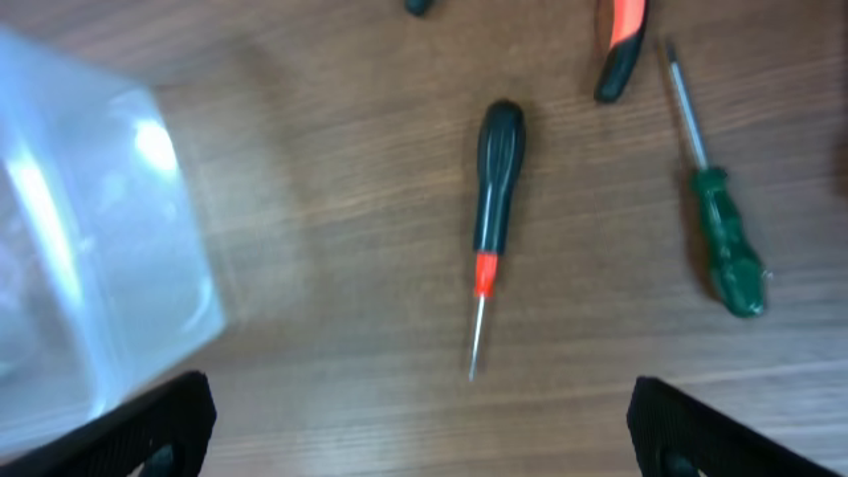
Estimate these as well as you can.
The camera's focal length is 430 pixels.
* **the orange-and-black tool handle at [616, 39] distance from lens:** 19.8 cm
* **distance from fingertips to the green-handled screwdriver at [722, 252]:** 17.8 cm
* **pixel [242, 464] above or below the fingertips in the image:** Below
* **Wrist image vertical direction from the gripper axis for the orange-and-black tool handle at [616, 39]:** Up
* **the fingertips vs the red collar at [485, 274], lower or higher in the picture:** Lower
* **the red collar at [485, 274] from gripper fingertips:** 13.5 cm
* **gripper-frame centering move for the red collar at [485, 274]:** 3.3 cm right and 4.0 cm down
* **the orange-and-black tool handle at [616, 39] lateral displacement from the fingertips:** 9.0 cm right
